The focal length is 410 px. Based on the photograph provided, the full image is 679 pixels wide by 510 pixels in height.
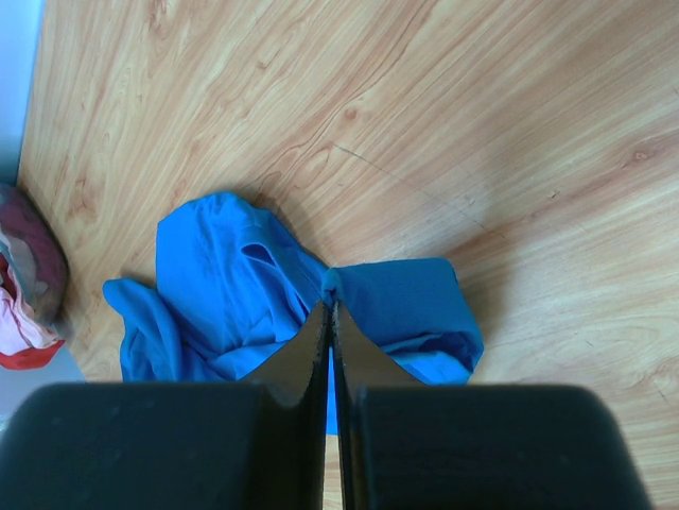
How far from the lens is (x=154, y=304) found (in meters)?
0.474

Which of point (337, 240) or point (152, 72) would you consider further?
point (152, 72)

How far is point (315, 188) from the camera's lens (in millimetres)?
303

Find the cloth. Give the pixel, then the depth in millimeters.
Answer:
(212, 287), 417 millimeters

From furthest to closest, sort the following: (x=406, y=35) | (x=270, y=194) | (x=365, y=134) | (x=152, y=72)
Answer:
(x=152, y=72) > (x=270, y=194) > (x=365, y=134) > (x=406, y=35)

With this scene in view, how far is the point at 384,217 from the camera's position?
0.276 meters

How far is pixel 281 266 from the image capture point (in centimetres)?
31.3

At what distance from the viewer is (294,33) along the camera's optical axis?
269mm

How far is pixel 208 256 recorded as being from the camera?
402 mm

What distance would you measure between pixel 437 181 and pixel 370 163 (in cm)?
4.7

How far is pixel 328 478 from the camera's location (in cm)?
9.1

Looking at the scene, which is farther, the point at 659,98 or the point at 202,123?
the point at 202,123

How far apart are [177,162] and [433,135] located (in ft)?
0.852

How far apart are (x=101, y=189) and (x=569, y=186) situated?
510 millimetres

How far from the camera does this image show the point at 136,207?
1.541 ft

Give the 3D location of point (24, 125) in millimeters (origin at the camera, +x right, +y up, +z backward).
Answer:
(-447, 183, -585)

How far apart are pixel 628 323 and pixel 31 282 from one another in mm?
728

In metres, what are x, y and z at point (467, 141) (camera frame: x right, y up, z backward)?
(0.073, 0.062, -0.227)
